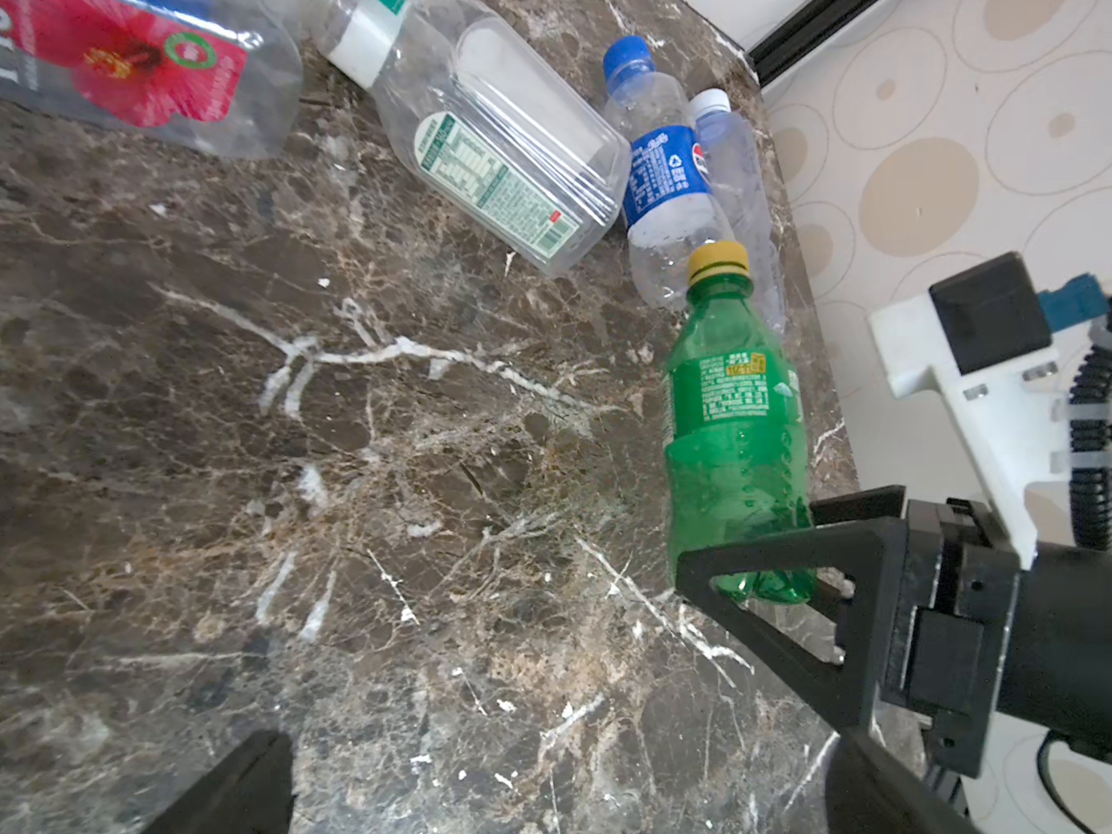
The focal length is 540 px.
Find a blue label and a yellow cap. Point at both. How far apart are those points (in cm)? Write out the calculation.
Blue label: at (668, 171), depth ≈ 31.4 cm
Yellow cap: at (716, 258), depth ≈ 24.4 cm
Gap across the image ≈ 7.2 cm
Depth gap = 31.4 − 24.4 = 7.0 cm
Straight-line distance = √(gap across the image² + depth gap²) = √(7.2² + 7.0²) = 10.0 cm
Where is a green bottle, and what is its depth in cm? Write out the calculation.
Location: (737, 469)
Edge pixels: (668, 410), (799, 406)
Span in the image = √((799 − 668)² + (410 − 406)²) = 131 px
Physical span ≈ 5.3 cm
Depth = focal length × physical span ÷ span in the image = 540 × 5.3 ÷ 131 = 21.8 cm
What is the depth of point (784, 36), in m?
0.590
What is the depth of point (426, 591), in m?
0.218
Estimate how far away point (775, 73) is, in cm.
61.2
